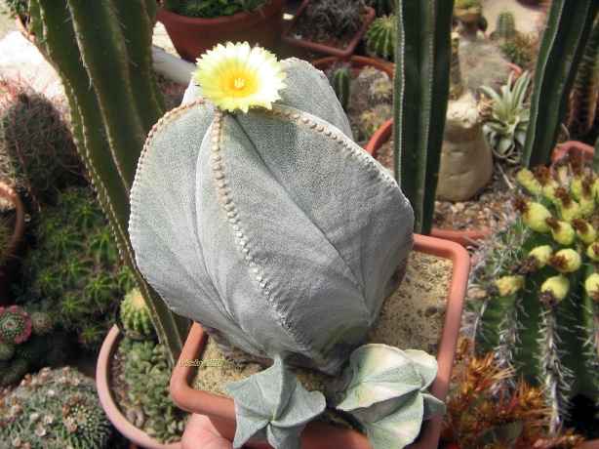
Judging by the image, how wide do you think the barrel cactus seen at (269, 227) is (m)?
0.161 m.

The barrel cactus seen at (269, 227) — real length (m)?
0.239 m.

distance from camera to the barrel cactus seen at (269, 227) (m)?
0.524 m.

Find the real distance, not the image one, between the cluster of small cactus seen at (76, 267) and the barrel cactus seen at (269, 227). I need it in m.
0.414 m.

